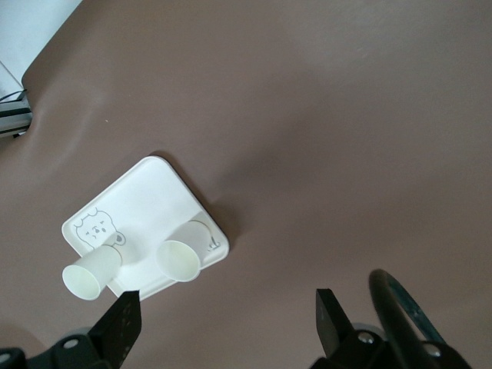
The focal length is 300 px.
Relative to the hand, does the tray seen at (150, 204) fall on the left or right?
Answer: From what I can see, left.
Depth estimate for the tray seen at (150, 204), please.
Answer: Roughly 529 millimeters from the viewpoint.
